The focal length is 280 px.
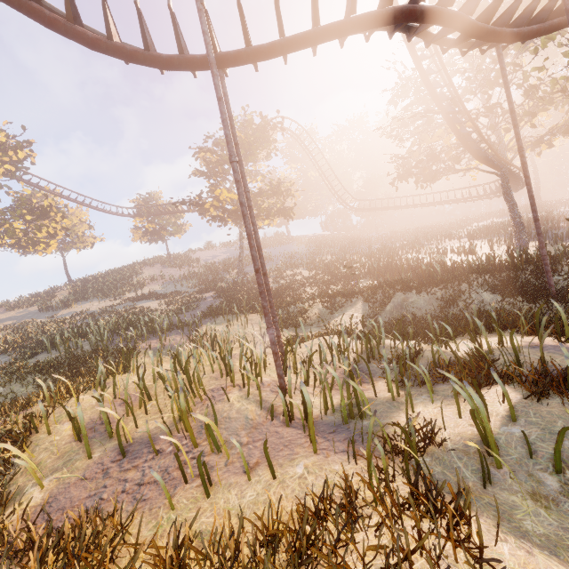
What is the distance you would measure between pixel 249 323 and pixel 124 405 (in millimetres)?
8961

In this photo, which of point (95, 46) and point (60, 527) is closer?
point (60, 527)

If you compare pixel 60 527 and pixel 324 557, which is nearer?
pixel 324 557

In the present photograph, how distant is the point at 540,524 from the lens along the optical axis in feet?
9.23

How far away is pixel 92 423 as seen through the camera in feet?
22.1

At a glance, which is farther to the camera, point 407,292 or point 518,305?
point 407,292

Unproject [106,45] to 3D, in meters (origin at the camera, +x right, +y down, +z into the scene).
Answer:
(-4.48, -6.00, 7.15)

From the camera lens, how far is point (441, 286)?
13.3m

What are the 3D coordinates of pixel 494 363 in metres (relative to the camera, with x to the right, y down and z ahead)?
(4.62, 1.73, 6.26)

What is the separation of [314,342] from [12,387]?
38.3 feet

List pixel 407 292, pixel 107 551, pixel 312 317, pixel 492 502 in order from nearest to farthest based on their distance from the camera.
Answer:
pixel 492 502, pixel 107 551, pixel 407 292, pixel 312 317

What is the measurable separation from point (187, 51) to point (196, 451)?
382 inches

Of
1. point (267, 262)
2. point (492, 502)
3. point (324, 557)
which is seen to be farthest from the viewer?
point (267, 262)

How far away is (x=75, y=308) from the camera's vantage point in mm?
31562

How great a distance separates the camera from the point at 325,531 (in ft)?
9.64

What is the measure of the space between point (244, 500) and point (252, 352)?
4.71 m

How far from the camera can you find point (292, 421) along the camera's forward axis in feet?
18.2

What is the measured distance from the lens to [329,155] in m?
62.8

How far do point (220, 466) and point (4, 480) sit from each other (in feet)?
14.3

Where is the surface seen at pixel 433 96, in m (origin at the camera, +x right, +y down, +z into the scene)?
(9.21, -11.63, 17.59)

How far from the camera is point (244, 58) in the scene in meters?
7.39

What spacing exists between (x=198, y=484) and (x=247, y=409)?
1662 mm

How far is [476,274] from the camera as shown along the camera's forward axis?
12656 millimetres
